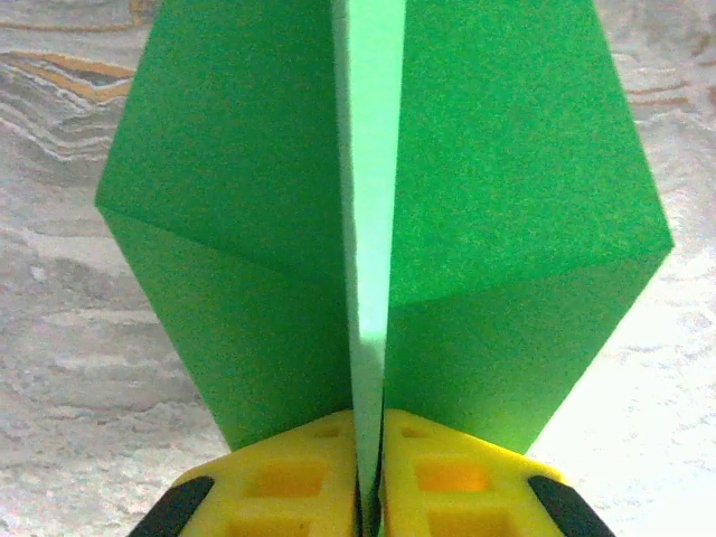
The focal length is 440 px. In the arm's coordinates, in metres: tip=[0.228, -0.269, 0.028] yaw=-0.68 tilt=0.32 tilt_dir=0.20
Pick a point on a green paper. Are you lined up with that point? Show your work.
Green paper: at (530, 232)
Going straight down, the gripper lands at: (358, 403)
Offset right in the image ≈ 0.014 m
Offset up in the image ≈ 0.046 m
Image right, in the arm's axes = (cos(yaw), sin(yaw)) = (cos(-0.68), sin(-0.68)) = (0.778, -0.629)
Image up, in the arm's axes = (-sin(yaw), cos(yaw)) = (0.629, 0.778)
Move = offset right × image right + offset up × image up = 0.014 × (0.778, -0.629) + 0.046 × (0.629, 0.778) = (0.040, 0.027) m
Goal = tip + move = (0.228, -0.269) + (0.040, 0.027) = (0.268, -0.242) m
Length of the move = √(0.040² + 0.027²) = 0.048 m
Lined up (within 0.02 m)? 0.048 ≥ 0.02, so no
